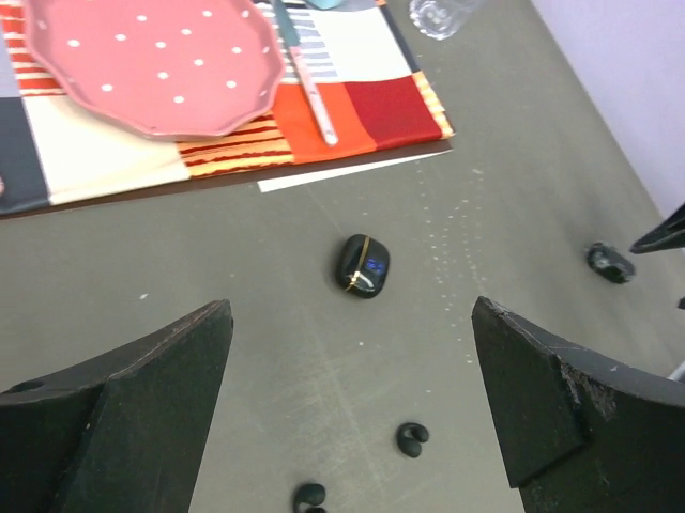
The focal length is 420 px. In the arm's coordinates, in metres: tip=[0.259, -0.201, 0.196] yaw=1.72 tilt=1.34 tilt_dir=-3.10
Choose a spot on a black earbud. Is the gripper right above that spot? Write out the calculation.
Black earbud: pixel (412, 433)
Going straight down, the gripper lands at: (248, 382)
Gap right in the image ≈ 0.135 m
Gap up in the image ≈ -0.030 m
Image right, in the arm's axes = (cos(yaw), sin(yaw)) = (cos(1.72), sin(1.72)) = (-0.149, 0.989)
Image up, in the arm's axes = (-sin(yaw), cos(yaw)) = (-0.989, -0.149)
Move = gap right × image right + gap up × image up = 0.135 × (-0.149, 0.989) + (-0.030) × (-0.989, -0.149) = (0.010, 0.138) m
New position = tip + move = (0.259, -0.201) + (0.010, 0.138) = (0.269, -0.063) m
Distance to move = √(0.010² + 0.138²) = 0.138 m
Lined up (within 0.02 m)? 0.138 ≥ 0.02, so no
